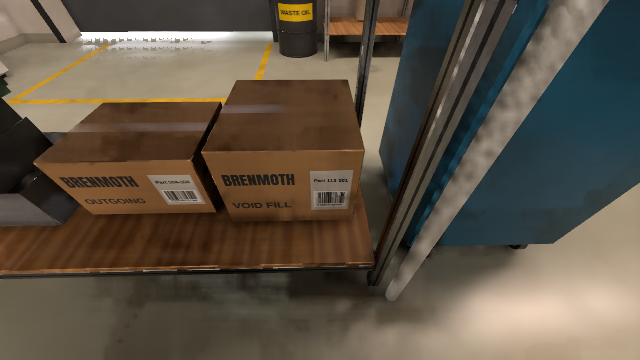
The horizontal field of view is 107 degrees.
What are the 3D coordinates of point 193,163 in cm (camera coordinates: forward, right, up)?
(66.4, -35.0, 4.6)

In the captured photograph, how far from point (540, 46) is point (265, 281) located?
0.89 metres

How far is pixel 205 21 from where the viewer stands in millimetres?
2693

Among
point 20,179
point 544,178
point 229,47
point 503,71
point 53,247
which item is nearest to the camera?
point 503,71

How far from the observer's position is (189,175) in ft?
2.27

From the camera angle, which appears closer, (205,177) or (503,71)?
(503,71)

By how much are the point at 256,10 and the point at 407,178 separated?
9.773 feet

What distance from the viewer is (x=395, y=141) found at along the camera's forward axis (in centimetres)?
93.1

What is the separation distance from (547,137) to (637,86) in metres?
0.14

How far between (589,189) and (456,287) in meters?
0.47

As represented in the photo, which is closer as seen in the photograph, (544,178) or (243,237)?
(544,178)

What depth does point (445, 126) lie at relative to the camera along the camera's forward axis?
364 mm

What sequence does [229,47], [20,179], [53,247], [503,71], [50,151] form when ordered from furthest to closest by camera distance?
[229,47]
[20,179]
[53,247]
[50,151]
[503,71]

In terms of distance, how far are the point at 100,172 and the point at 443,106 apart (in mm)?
861

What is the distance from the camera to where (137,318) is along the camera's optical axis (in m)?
0.77

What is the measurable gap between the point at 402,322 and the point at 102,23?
3969mm

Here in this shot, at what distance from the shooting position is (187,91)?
5.995 feet

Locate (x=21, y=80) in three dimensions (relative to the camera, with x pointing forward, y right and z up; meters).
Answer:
(1.943, -2.415, 0.805)

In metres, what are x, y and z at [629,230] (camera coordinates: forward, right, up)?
(1.002, 1.292, -0.211)

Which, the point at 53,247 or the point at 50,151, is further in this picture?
the point at 53,247

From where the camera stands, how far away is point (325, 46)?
7.053 ft

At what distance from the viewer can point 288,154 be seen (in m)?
0.59

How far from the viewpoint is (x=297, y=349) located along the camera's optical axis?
2.344 feet
